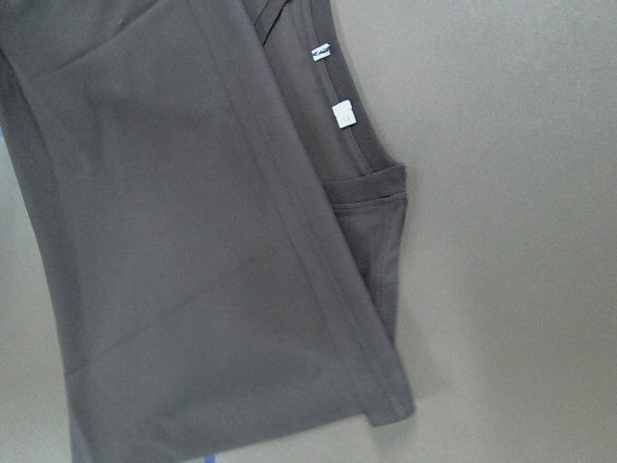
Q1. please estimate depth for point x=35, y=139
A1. Around 0.453 meters.

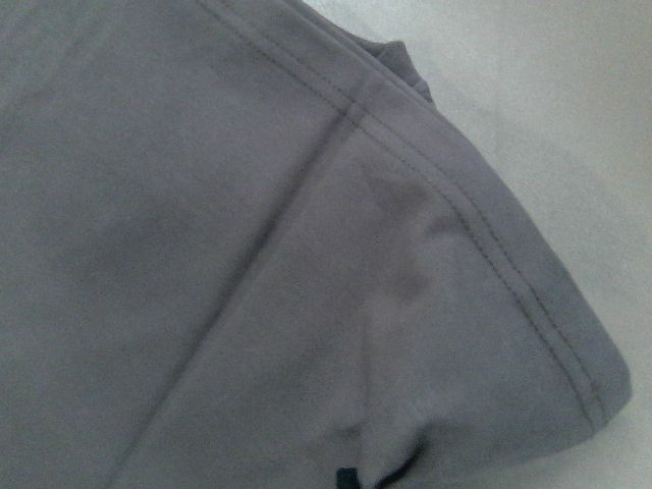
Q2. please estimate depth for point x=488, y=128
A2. Around 0.178 meters.

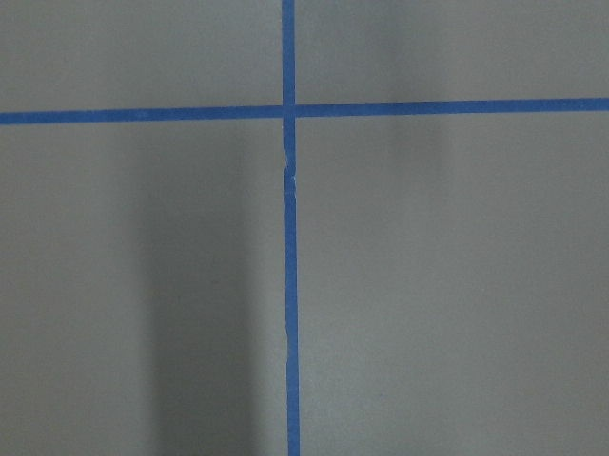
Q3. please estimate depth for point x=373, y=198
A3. Around 0.358 meters.

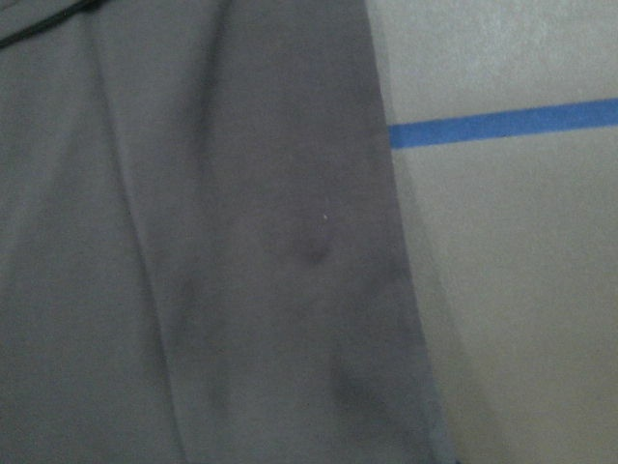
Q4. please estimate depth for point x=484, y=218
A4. Around 0.170 meters.

